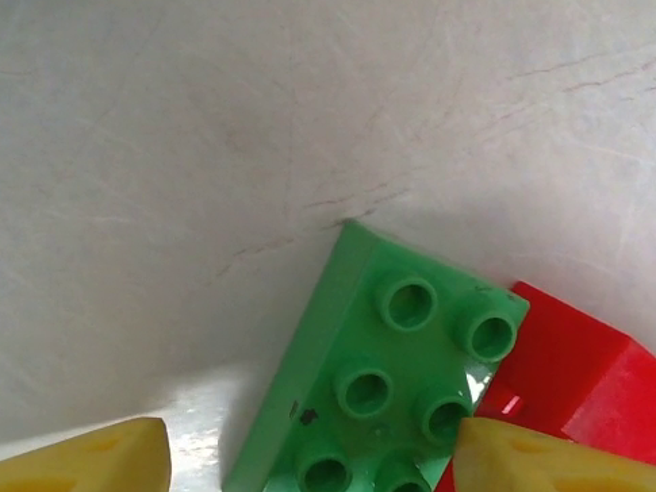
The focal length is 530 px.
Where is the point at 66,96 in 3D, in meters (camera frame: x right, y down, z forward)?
(-0.043, -0.025, 0.086)

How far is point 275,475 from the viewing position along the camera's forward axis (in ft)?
0.29

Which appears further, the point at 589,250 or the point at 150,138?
the point at 589,250

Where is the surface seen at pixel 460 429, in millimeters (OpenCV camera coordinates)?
(22, 31, 91)

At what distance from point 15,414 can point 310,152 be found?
7.3cm

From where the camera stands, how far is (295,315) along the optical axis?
0.342 ft

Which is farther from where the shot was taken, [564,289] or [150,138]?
[564,289]

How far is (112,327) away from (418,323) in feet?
0.18

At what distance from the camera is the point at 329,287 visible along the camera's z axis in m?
0.10

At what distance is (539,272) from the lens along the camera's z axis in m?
0.12

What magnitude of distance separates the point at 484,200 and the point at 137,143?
67 millimetres

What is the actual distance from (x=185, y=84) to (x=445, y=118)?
48 millimetres

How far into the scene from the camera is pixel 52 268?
0.300ft

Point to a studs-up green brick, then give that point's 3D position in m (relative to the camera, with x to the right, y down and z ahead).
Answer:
[357, 394], at (0.005, 0.025, 0.089)

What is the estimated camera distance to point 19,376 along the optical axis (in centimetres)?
9.4

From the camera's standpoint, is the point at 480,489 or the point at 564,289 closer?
the point at 480,489

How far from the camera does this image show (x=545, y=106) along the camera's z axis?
10.7 centimetres

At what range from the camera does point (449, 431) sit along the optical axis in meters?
0.09
